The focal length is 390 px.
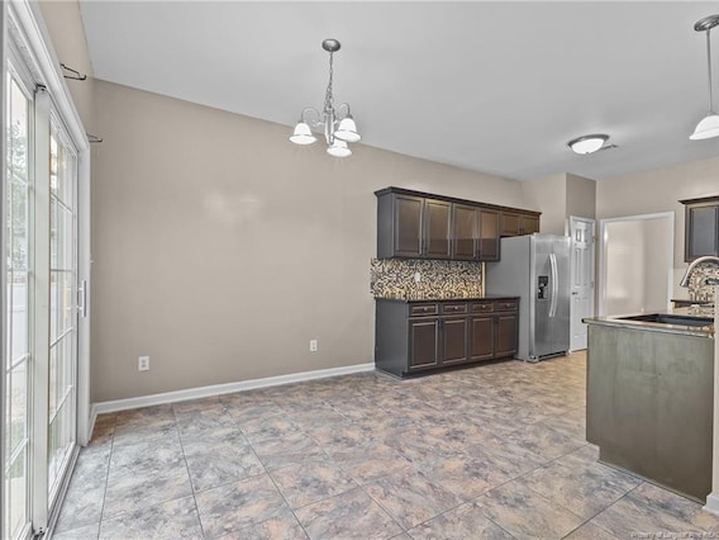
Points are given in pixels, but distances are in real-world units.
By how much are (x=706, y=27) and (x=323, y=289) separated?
373 cm

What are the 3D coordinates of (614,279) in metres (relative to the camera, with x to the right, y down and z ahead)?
(4.69, 0.17, 7.09)

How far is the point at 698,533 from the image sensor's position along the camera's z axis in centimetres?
177

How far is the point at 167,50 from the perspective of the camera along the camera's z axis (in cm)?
286

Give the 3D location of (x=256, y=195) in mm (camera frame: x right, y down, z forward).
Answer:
(-1055, -760, 3980)

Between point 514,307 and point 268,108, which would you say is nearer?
point 268,108

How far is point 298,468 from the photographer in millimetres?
2372

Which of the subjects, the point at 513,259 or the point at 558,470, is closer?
the point at 558,470

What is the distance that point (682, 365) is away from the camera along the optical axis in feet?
6.93

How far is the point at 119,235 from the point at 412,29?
284cm

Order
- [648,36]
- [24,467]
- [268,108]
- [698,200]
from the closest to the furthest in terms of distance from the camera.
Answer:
[24,467]
[648,36]
[268,108]
[698,200]

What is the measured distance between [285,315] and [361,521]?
254cm

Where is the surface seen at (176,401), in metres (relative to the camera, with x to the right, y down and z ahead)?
(-1.66, 1.19, 3.54)

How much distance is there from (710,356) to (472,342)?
290 cm

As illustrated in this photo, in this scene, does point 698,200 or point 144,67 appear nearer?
point 144,67

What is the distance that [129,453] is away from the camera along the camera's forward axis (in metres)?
2.55

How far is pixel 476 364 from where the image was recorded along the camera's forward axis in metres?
4.94

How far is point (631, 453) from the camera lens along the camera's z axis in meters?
2.32

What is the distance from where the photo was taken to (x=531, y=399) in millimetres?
3626

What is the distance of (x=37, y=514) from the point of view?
174 centimetres

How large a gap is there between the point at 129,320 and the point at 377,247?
275 cm

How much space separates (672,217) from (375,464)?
5618mm

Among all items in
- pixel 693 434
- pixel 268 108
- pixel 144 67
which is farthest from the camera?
pixel 268 108
